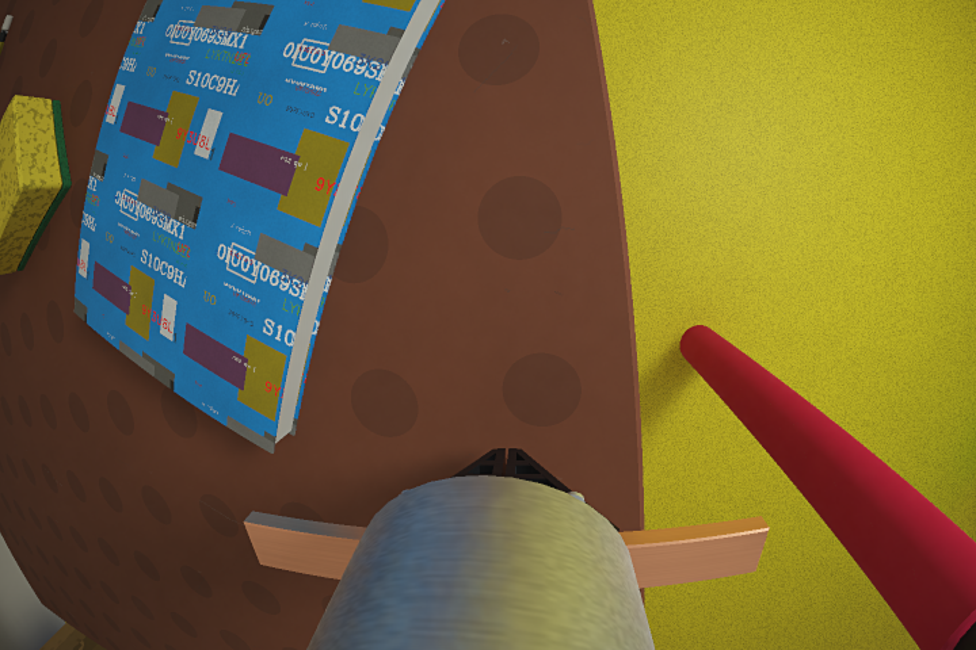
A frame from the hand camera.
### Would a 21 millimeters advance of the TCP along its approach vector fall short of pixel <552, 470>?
no

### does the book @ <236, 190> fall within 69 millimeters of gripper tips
no

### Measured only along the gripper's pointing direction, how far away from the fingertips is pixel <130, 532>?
23 millimeters

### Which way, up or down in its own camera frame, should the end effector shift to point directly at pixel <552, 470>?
down

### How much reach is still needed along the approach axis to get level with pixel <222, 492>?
18 millimeters

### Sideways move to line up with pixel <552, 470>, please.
right 15 millimeters

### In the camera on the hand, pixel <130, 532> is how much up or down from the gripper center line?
down 99 millimeters

